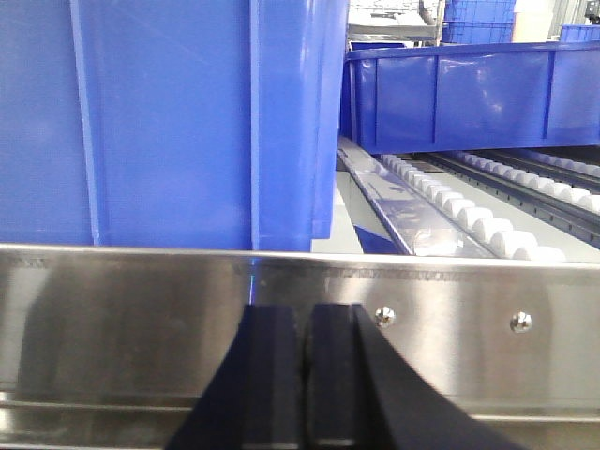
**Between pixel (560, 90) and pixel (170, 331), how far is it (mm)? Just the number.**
765

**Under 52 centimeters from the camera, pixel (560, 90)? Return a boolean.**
false

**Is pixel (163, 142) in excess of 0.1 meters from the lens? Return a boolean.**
true

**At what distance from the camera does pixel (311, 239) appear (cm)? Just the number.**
23.5

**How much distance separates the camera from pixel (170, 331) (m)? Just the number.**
0.208

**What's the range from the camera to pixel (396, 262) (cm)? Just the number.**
20.9

